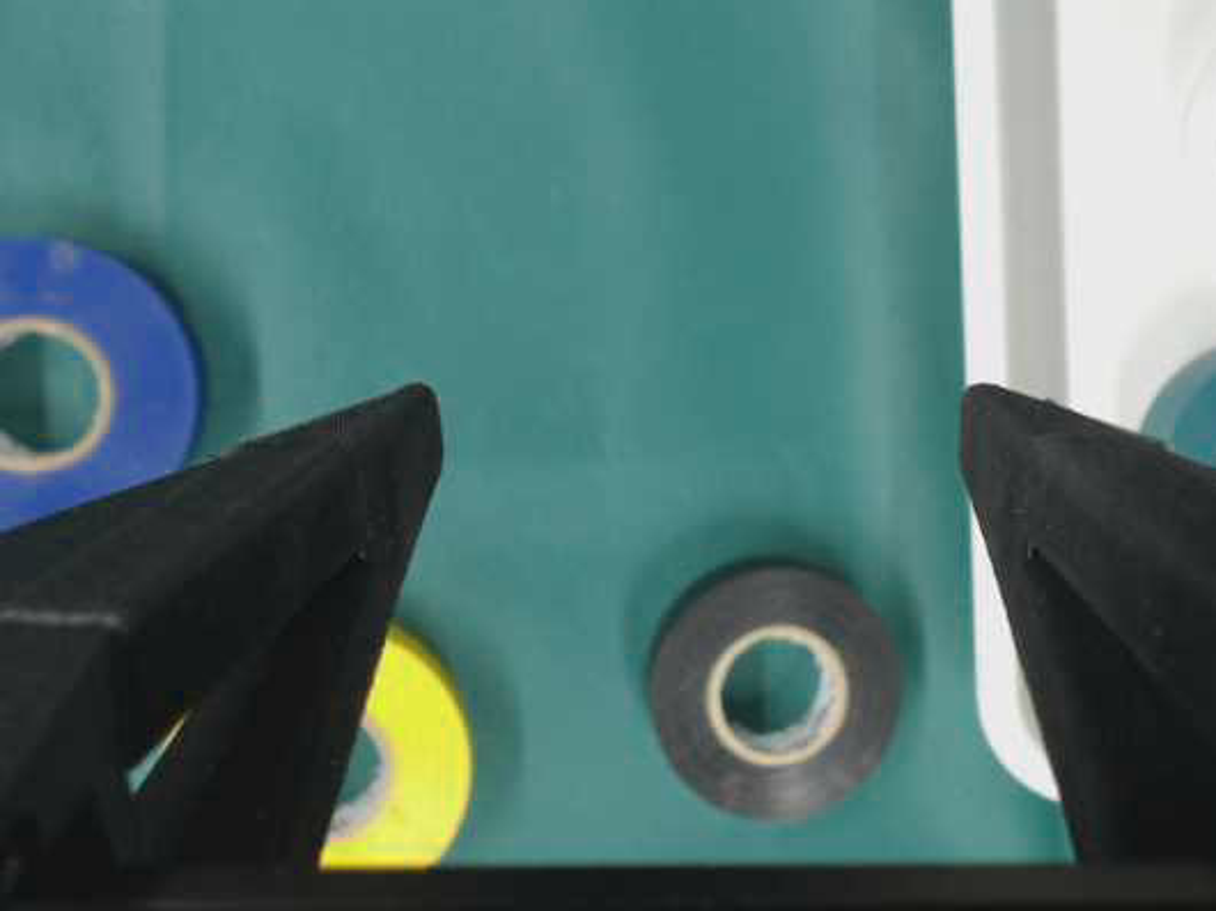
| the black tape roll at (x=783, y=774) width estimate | 0.065 m |
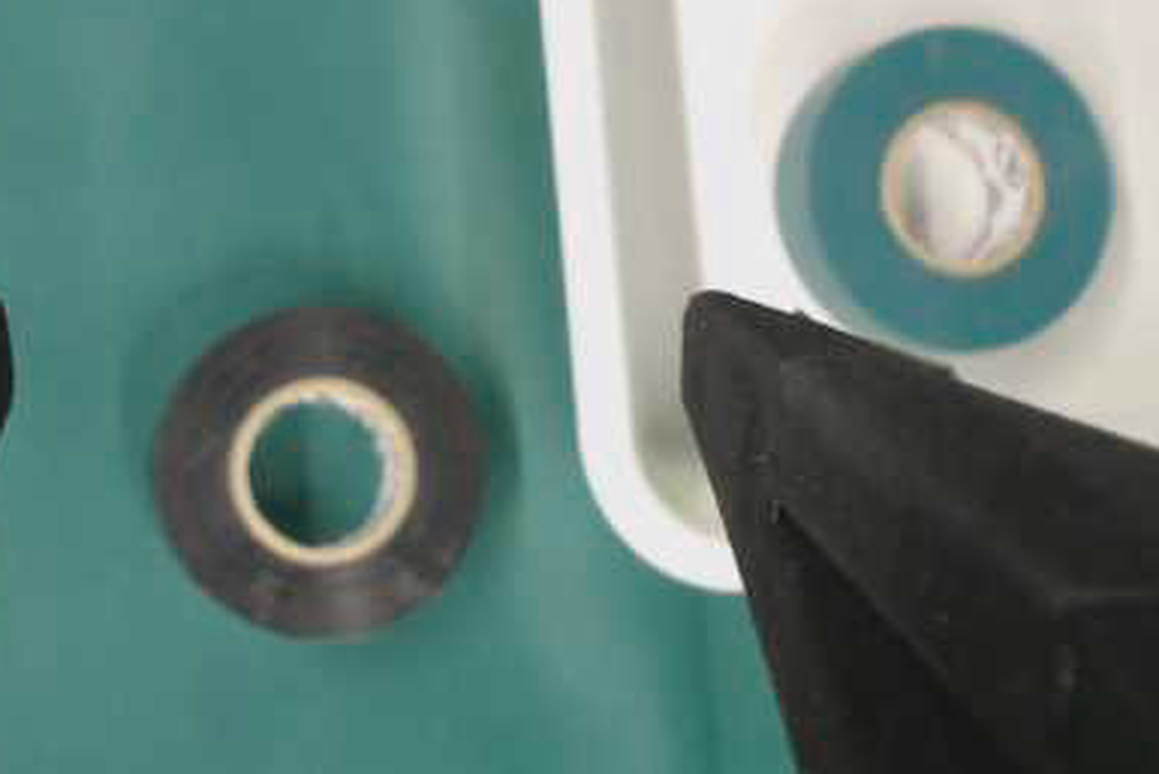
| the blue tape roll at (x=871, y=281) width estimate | 0.073 m |
